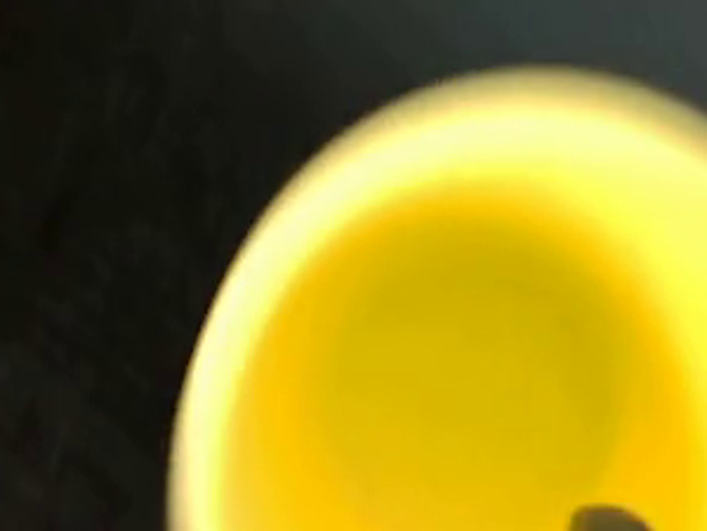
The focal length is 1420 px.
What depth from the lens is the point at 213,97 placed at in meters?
0.238

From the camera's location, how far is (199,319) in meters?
0.236

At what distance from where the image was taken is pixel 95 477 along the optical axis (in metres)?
0.236

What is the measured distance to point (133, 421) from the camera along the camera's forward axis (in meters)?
0.236

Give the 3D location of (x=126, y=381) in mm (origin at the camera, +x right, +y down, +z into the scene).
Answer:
(-37, 19, 236)

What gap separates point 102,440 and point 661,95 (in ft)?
0.358

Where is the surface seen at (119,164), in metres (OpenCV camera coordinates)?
(-0.039, -0.017, 0.237)

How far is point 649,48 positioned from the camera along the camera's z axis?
24.0 cm

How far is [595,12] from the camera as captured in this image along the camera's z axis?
0.786 ft

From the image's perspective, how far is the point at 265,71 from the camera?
0.238 metres

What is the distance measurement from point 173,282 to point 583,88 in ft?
0.249

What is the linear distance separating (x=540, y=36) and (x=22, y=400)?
0.105 metres

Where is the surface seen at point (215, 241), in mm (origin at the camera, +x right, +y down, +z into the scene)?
(-23, -4, 237)

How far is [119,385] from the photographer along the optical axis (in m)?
0.236

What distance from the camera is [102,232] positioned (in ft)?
0.776

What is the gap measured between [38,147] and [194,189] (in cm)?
2.6
